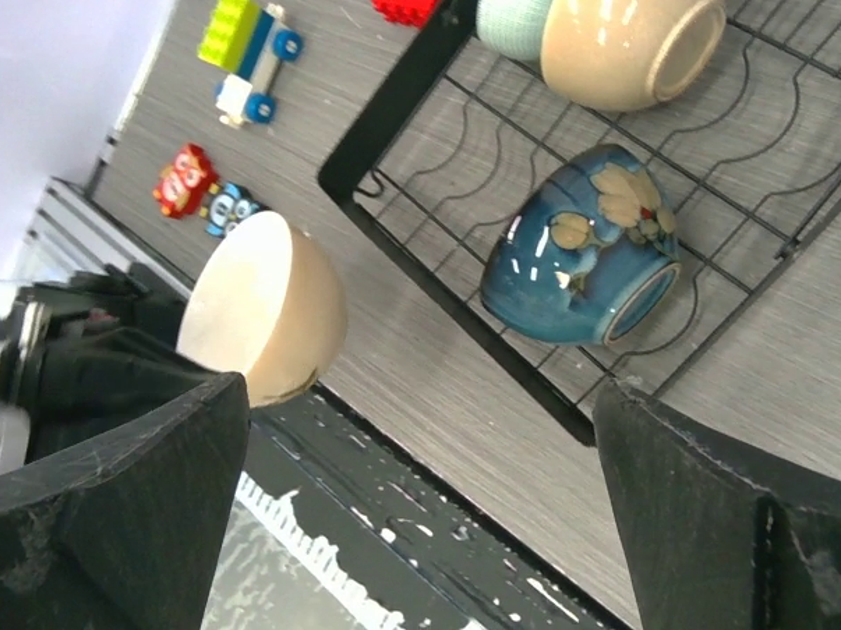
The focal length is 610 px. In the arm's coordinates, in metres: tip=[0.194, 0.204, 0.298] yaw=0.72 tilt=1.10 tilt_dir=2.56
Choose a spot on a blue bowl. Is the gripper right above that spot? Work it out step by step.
Blue bowl: pixel (580, 268)
Going straight down, the gripper lands at: (626, 401)
Gap right in the picture: about 0.003 m
Gap up in the picture: about 0.064 m
Picture right, in the arm's axes = (cos(yaw), sin(yaw)) = (cos(0.72), sin(0.72)) = (0.752, 0.659)
Picture up, in the arm's axes = (-sin(yaw), cos(yaw)) = (-0.659, 0.752)
Move = gap right * picture right + gap up * picture up = 0.003 * (0.752, 0.659) + 0.064 * (-0.659, 0.752) = (-0.040, 0.050) m
New position = tip + move = (0.194, 0.204) + (-0.040, 0.050) = (0.154, 0.254) m
Distance to move = sqrt((-0.040)^2 + 0.050^2) = 0.064 m
Lined up (within 0.02 m)? 0.064 >= 0.02, so no
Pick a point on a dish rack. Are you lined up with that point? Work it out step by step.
Dish rack: pixel (766, 147)
Going straight down, the gripper lands at: (626, 401)
Gap right in the picture: about 0.095 m
Gap up in the picture: about 0.155 m
Picture right, in the arm's axes = (cos(yaw), sin(yaw)) = (cos(0.72), sin(0.72)) = (0.752, 0.659)
Picture up, in the arm's axes = (-sin(yaw), cos(yaw)) = (-0.659, 0.752)
Move = gap right * picture right + gap up * picture up = 0.095 * (0.752, 0.659) + 0.155 * (-0.659, 0.752) = (-0.031, 0.179) m
New position = tip + move = (0.194, 0.204) + (-0.031, 0.179) = (0.163, 0.383) m
Distance to move = sqrt((-0.031)^2 + 0.179^2) = 0.182 m
Lined up (within 0.02 m)? 0.182 >= 0.02, so no
